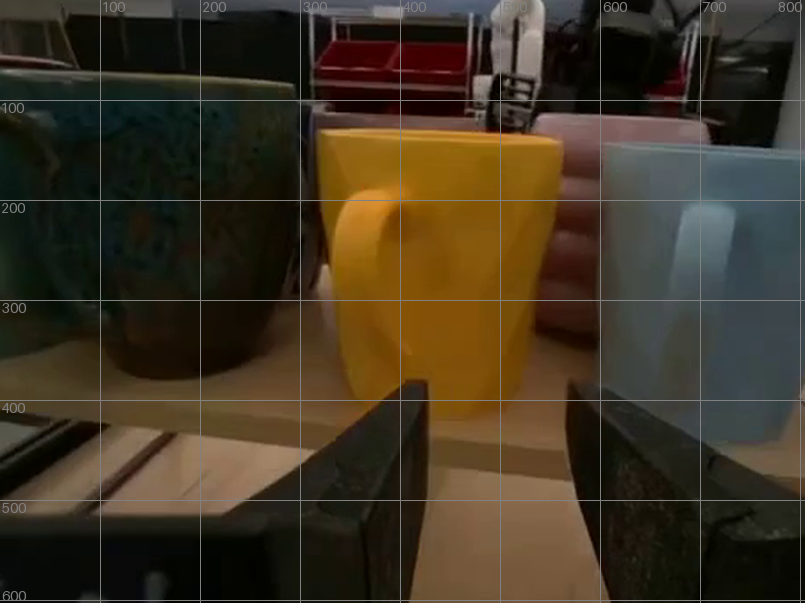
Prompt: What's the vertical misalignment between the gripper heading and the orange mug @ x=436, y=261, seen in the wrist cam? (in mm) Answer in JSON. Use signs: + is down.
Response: {"down_mm": -6}

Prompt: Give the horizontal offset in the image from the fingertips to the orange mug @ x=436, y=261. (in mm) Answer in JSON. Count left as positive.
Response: {"left_mm": 16}

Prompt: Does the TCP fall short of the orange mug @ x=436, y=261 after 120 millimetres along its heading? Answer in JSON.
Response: {"estimate": false}

